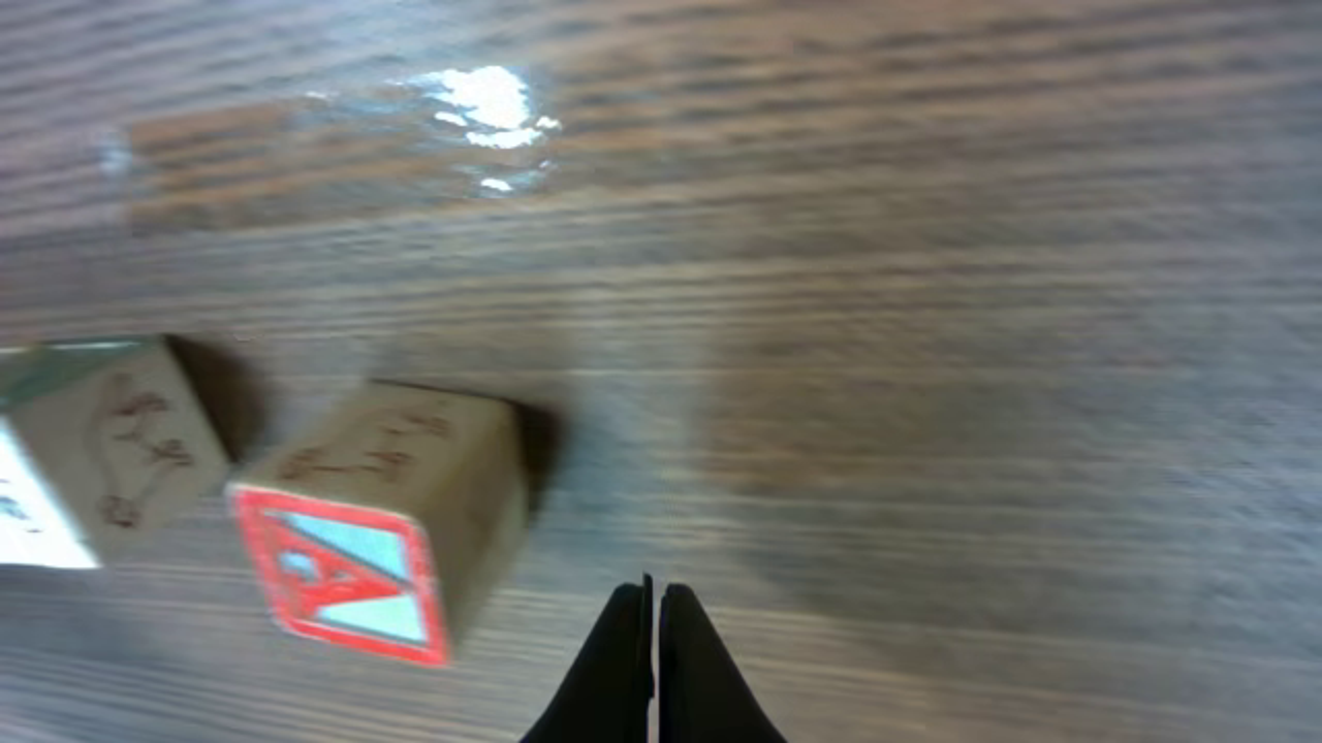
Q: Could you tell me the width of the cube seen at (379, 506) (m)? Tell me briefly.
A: Edge to edge, the cube seen at (379, 506) spans 0.044 m.
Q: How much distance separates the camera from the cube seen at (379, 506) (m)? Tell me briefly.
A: The camera is separated from the cube seen at (379, 506) by 0.088 m.
